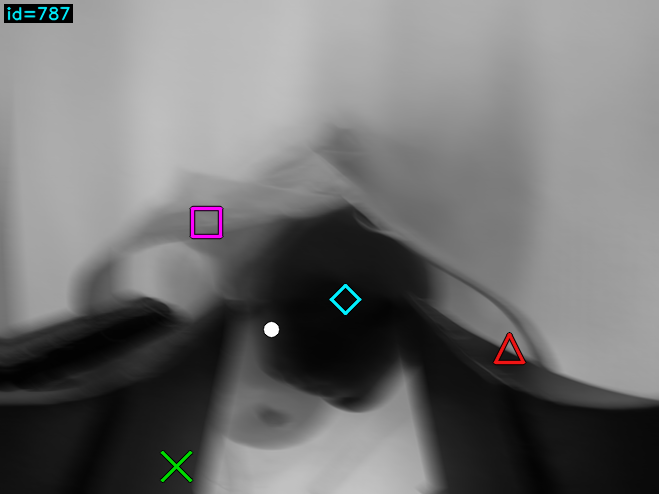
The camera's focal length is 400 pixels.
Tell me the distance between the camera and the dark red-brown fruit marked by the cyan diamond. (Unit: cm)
about 14.6 centimeters

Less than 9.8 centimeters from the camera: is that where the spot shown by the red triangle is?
nope

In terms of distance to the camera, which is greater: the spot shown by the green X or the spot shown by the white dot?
the spot shown by the white dot

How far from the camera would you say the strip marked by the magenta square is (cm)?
about 11.0 centimeters

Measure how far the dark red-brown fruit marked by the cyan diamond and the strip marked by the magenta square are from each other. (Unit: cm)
about 5.9 centimeters

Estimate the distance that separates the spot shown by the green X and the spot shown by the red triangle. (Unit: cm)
about 16.3 centimeters

